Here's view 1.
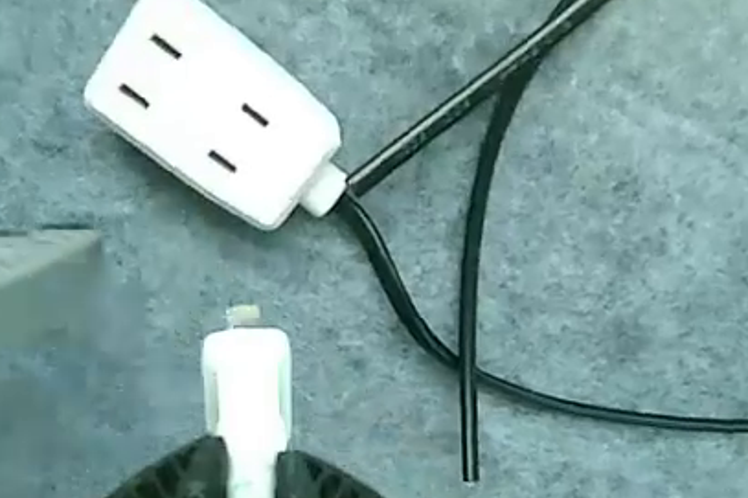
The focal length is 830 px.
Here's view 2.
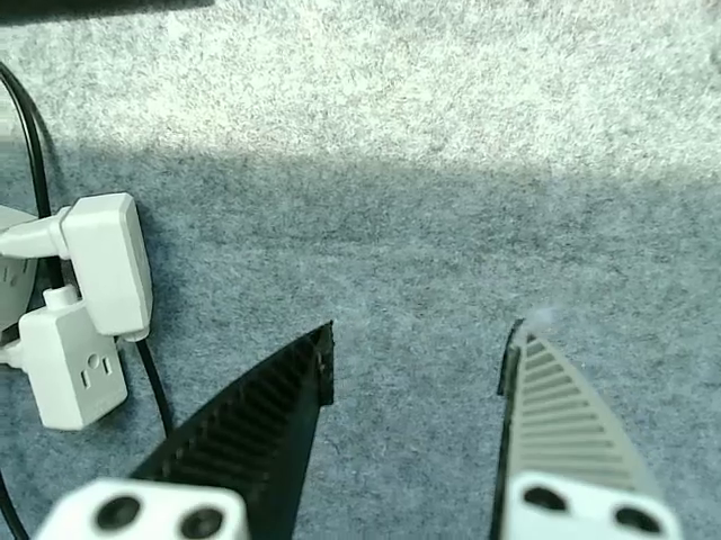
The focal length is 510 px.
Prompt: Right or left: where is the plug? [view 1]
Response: left

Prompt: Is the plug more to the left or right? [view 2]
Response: left

